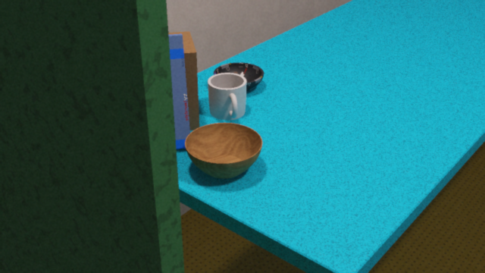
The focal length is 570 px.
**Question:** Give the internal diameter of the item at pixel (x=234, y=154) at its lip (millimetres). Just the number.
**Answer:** 119

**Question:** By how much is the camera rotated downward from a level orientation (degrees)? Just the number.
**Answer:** 31

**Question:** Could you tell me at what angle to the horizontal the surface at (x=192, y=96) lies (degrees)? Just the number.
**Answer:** 90

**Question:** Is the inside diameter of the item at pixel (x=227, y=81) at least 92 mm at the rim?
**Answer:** Nope.

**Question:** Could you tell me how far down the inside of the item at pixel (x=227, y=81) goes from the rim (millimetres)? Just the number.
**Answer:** 56

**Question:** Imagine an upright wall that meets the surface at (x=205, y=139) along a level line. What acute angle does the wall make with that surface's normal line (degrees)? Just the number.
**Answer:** 61

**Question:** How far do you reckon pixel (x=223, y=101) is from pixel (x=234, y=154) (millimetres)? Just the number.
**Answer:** 129

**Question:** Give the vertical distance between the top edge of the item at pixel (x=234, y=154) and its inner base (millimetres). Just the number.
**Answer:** 46

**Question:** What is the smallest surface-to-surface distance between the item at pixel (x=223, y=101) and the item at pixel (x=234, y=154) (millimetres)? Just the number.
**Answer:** 66

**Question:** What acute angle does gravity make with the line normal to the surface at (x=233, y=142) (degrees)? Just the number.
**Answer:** 54

